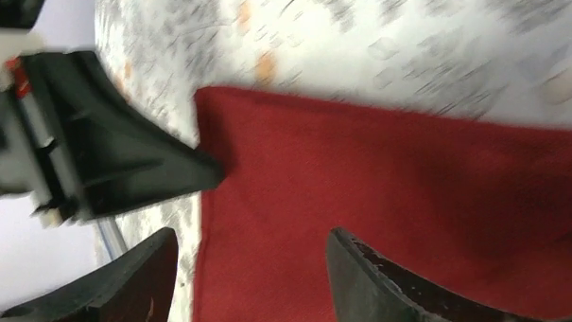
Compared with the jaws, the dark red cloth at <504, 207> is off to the right.
